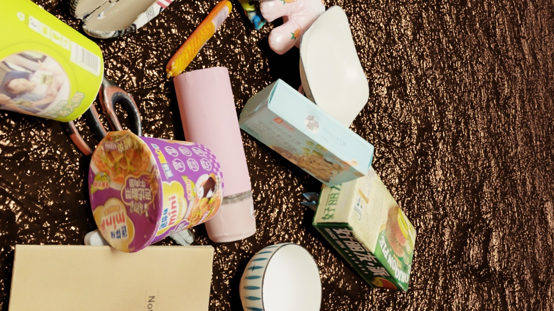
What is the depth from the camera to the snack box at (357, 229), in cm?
80.4
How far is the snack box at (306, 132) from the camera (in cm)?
69.0
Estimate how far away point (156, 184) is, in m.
0.452
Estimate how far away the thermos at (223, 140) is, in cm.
61.3
